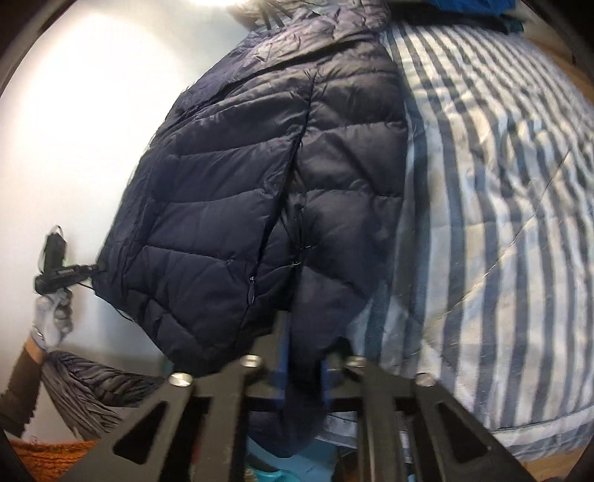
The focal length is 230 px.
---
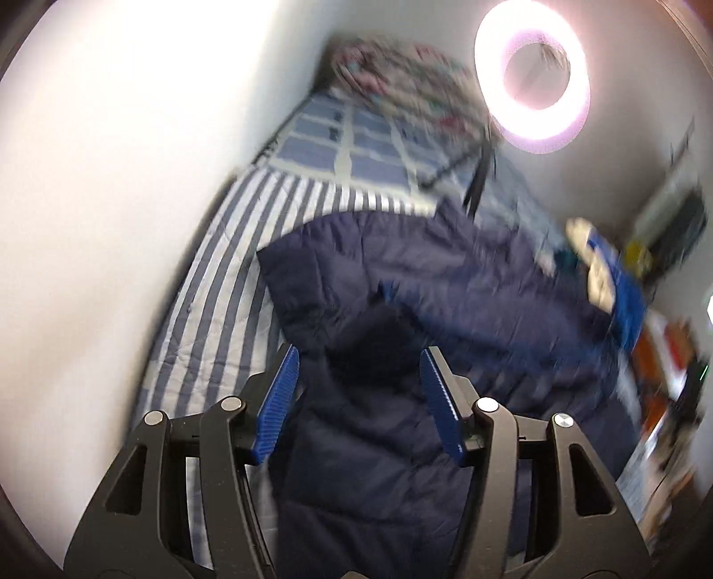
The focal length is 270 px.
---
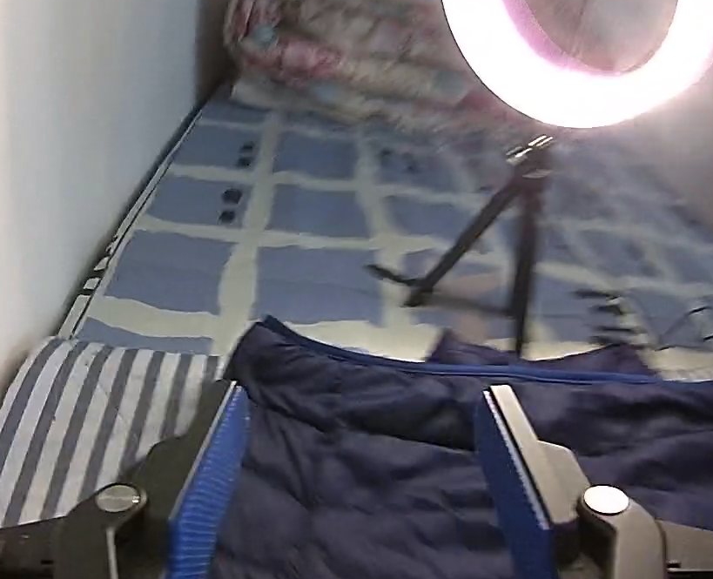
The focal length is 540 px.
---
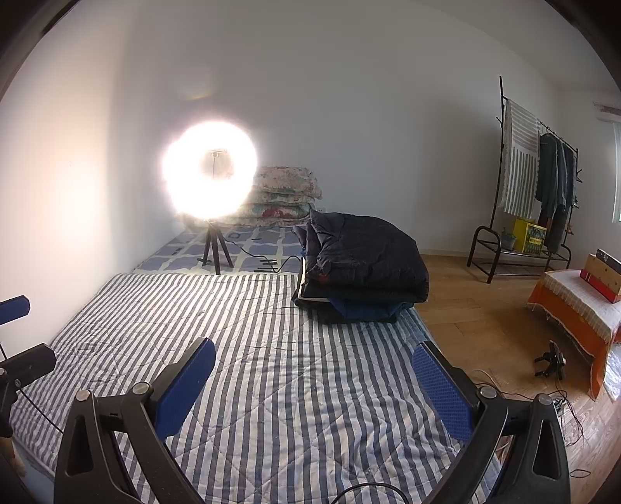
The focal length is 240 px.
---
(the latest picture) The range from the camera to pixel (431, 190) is 170 centimetres.
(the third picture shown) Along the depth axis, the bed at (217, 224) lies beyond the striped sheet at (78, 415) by 27 centimetres.
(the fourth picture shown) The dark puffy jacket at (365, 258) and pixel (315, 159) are 131 centimetres apart.
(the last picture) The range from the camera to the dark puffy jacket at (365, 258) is 52 centimetres.
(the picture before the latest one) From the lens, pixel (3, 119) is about 29 centimetres away.
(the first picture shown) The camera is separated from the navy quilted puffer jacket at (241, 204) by 16 centimetres.
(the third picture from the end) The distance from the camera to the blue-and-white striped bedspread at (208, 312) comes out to 22 centimetres.
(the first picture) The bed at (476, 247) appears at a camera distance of 10 centimetres.
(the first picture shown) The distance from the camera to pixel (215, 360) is 13 centimetres.
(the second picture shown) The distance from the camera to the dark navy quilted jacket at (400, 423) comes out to 20 centimetres.
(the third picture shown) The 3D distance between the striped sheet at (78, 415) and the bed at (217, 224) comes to 31 centimetres.
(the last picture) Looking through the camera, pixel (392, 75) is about 131 centimetres away.
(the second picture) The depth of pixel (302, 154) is 48 centimetres.
